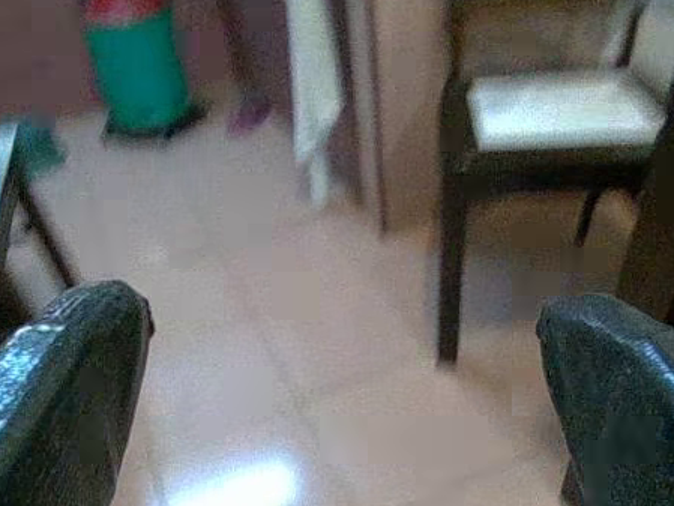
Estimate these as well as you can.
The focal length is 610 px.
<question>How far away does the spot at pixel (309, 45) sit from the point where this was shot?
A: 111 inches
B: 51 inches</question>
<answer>B</answer>
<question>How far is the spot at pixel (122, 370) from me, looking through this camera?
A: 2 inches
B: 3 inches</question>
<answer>B</answer>
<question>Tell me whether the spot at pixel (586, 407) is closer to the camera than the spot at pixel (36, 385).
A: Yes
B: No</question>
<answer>B</answer>
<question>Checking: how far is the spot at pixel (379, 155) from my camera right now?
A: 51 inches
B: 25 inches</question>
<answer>A</answer>
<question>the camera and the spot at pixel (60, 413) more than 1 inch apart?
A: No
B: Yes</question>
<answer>B</answer>
